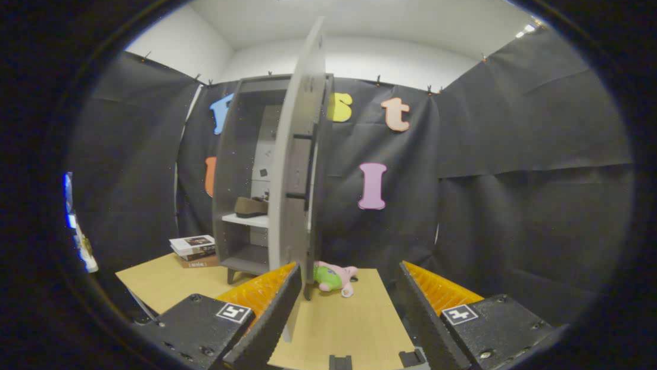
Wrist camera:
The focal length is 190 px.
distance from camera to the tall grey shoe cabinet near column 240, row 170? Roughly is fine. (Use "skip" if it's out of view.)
80 centimeters

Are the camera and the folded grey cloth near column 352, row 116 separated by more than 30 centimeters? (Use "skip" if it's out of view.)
skip

